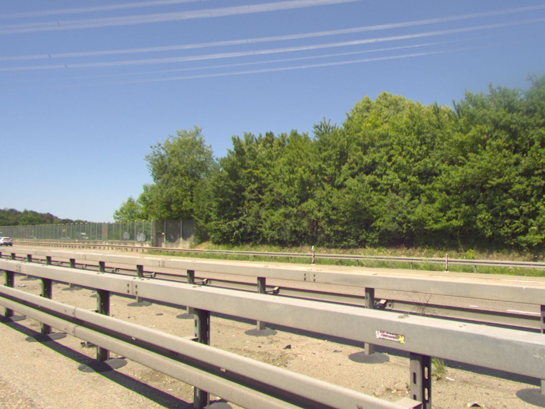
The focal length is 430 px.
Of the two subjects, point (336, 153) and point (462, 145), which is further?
point (336, 153)

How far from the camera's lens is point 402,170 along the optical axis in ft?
114

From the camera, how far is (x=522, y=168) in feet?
87.1

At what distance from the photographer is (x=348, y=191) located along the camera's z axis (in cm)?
3588

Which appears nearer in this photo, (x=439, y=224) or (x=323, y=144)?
(x=439, y=224)

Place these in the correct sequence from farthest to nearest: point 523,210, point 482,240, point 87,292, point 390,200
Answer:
1. point 390,200
2. point 482,240
3. point 523,210
4. point 87,292

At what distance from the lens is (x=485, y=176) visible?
91.0 ft

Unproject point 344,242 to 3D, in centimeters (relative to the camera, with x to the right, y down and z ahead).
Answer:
(603, 308, 3562)

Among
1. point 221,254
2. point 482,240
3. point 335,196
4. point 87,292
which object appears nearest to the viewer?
point 87,292

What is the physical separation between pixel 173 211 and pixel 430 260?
105 feet

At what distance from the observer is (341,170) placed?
37.9 meters

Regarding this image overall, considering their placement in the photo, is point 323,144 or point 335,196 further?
point 323,144

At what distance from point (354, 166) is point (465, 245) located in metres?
11.8

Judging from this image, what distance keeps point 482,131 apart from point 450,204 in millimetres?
5329

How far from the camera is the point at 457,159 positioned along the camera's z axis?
98.9ft

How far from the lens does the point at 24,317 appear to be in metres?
8.12

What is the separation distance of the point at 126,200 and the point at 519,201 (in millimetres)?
52604

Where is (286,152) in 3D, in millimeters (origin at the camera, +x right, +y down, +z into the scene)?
(1461, -5147, 44375)

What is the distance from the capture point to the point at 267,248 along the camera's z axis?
40.5 m

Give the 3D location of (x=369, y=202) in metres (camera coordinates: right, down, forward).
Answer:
(7.83, -0.20, 34.11)

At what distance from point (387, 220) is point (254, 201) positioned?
1501 cm

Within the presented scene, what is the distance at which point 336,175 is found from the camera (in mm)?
37546

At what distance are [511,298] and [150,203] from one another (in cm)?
5037
